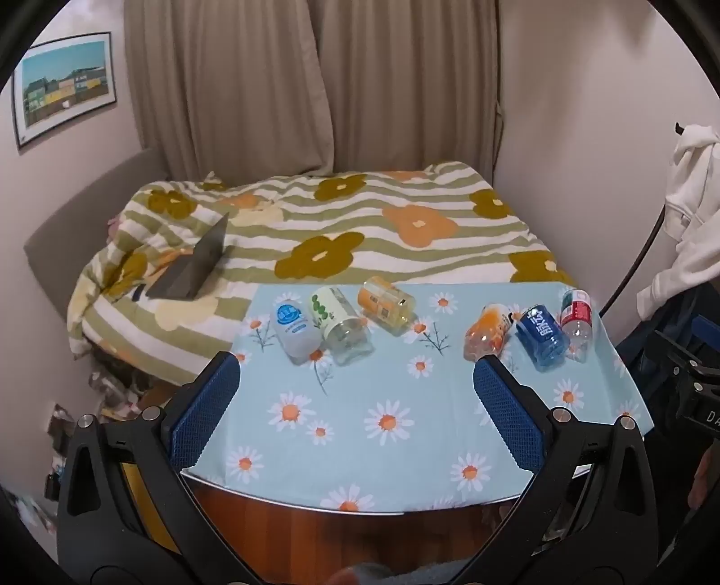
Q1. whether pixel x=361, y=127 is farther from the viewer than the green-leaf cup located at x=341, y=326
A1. Yes.

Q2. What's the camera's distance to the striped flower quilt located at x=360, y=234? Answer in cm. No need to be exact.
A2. About 94 centimetres.

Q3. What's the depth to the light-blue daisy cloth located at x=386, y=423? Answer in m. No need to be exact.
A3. About 0.33 metres.

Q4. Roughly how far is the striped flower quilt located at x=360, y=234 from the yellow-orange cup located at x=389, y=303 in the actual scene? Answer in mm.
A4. About 551 millimetres.

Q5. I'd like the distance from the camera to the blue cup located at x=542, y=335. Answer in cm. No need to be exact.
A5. About 35 centimetres.

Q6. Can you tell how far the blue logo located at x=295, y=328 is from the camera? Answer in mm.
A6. About 385 millimetres.

